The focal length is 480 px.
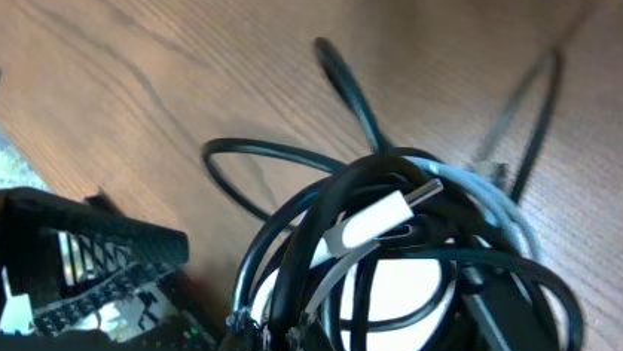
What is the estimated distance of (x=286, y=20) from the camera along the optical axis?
0.381 metres

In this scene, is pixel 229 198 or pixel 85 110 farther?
pixel 85 110

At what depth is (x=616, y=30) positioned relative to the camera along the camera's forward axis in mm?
275

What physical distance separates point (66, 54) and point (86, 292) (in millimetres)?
427

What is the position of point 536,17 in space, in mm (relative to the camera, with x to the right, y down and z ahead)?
(129, -92, 294)

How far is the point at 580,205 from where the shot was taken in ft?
0.959

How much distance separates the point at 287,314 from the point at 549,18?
26.5 centimetres

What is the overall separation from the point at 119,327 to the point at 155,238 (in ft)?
1.000

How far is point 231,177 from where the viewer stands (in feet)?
1.408

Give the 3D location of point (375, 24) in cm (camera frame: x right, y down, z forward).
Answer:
(4.4, -10.5, 34.4)

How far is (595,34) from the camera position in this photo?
280 mm

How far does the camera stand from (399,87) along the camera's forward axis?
34.0 cm

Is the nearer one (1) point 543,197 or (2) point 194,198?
(1) point 543,197

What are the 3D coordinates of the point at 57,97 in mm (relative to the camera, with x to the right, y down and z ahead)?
(-309, -95, 561)

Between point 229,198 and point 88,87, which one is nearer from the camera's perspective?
point 229,198

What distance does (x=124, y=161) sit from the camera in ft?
1.662

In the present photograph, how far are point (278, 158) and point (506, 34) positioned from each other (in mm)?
187

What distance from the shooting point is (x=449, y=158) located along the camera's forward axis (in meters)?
0.328

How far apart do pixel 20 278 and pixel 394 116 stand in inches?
9.85

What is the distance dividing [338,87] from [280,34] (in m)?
0.068

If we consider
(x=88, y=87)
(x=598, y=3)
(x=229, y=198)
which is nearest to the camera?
(x=598, y=3)

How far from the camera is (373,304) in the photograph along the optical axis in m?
0.334

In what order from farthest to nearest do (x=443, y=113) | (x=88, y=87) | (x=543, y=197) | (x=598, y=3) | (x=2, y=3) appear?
1. (x=2, y=3)
2. (x=88, y=87)
3. (x=443, y=113)
4. (x=543, y=197)
5. (x=598, y=3)
